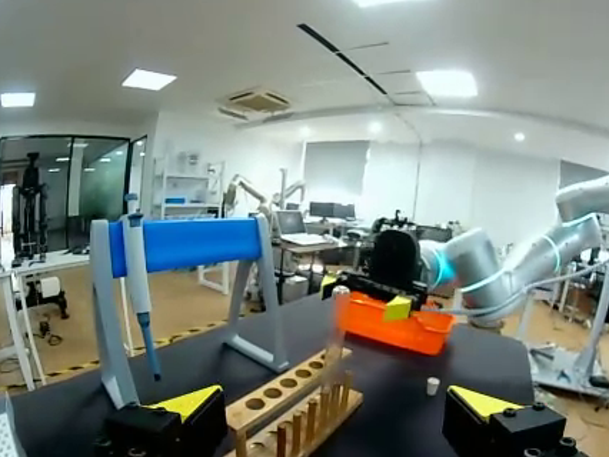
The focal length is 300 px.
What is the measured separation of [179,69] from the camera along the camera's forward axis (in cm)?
302.0

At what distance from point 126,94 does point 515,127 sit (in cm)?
541.9

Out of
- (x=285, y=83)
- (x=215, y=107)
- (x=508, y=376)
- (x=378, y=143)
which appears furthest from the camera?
(x=378, y=143)

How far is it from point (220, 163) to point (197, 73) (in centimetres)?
210.3

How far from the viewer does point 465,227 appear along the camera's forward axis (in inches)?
187.20

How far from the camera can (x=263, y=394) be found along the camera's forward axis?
1.007 feet

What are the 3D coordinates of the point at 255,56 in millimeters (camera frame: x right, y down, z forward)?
(-551, -1842, 2819)

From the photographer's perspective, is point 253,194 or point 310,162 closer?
point 253,194

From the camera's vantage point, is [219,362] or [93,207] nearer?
[219,362]

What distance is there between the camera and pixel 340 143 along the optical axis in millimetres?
6275

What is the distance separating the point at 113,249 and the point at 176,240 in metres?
0.10

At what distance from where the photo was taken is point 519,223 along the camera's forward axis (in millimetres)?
4159

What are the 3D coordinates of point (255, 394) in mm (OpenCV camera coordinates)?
(-59, 184, 301)

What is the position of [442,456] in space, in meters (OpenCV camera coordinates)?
(0.178, 0.294, 0.283)

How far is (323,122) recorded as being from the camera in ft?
16.19

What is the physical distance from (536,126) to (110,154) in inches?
270.93

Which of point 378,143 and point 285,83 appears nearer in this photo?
point 285,83

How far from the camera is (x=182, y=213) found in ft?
15.54

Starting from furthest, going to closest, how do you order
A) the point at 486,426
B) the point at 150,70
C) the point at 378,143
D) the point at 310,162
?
the point at 310,162 → the point at 378,143 → the point at 150,70 → the point at 486,426

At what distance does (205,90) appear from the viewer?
379.2cm

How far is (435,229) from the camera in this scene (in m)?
3.35

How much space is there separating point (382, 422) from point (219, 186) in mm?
5229

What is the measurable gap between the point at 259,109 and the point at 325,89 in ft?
4.33
